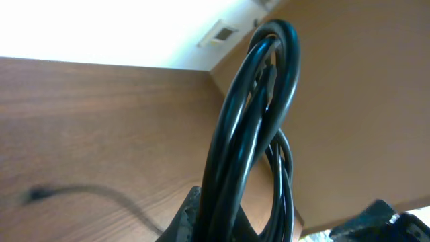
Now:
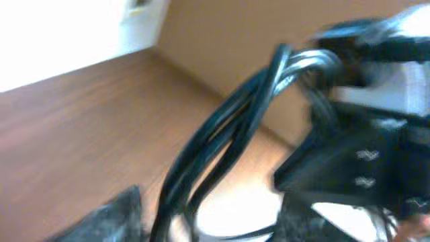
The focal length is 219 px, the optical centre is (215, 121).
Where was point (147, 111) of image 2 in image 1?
[185, 126]
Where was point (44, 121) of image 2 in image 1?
[107, 100]
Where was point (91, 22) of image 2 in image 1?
[176, 38]
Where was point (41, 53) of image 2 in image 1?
[130, 46]
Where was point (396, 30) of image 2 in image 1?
out of view
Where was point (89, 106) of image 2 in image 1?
[144, 102]
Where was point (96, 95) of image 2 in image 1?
[152, 94]
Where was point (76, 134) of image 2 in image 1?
[127, 121]
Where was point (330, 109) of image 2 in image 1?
moved
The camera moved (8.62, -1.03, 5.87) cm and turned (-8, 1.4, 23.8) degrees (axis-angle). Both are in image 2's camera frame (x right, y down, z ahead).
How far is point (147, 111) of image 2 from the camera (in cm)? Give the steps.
Match in image 1: (185, 126)
Lens distortion: small
Corrected for the turn = (185, 126) rotated by (8, -1.4, -23.8) degrees = (178, 109)
Parallax in x = 178 - 147 = 31 px
Pixels from centre = 178 - 215 = -37 px
Depth = (focal length · move right - pixels from centre · move ahead) / parallax = (219 · 8.62 - (-37) · 5.87) / 31 = (1887.78 - (-217.19)) / 31 = 2104.97 / 31 = 67.9 cm
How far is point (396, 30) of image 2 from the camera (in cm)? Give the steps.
Match in image 1: out of view, so can't triangulate
Depth ≈ 12.7 cm
